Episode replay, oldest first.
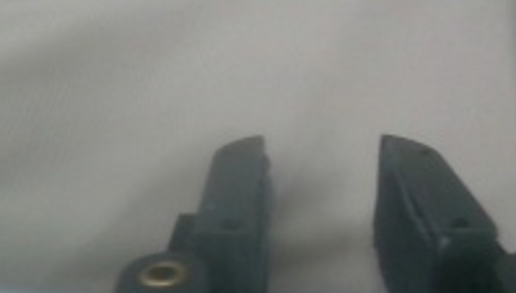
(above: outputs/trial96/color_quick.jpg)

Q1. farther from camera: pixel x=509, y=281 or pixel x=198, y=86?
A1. pixel x=198, y=86

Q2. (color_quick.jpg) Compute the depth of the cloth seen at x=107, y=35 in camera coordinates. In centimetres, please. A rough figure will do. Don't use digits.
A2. thirteen centimetres

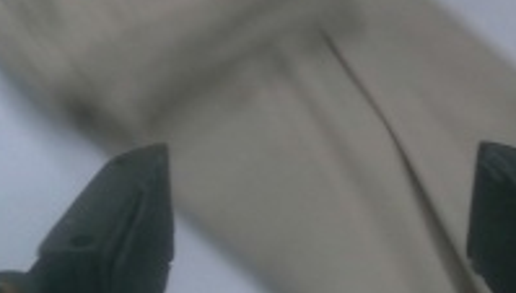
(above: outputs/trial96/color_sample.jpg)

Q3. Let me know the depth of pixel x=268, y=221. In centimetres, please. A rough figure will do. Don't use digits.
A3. nineteen centimetres

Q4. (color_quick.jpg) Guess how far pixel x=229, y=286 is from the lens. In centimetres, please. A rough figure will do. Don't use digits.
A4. seven centimetres

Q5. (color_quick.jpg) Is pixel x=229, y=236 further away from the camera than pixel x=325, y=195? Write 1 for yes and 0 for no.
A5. 0

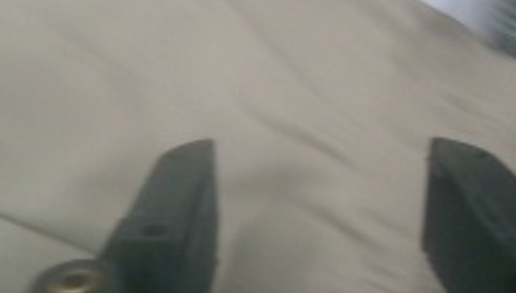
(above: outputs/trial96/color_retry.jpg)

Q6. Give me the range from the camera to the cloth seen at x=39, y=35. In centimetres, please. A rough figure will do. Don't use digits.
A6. twenty centimetres

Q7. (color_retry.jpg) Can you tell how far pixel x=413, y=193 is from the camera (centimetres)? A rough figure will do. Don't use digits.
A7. twenty centimetres

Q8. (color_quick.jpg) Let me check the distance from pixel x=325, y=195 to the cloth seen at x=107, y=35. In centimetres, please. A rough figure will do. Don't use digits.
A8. six centimetres

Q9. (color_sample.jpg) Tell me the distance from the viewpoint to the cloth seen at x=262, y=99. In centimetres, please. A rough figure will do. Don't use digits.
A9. twenty-one centimetres

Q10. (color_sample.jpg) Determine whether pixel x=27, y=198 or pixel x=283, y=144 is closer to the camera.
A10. pixel x=27, y=198

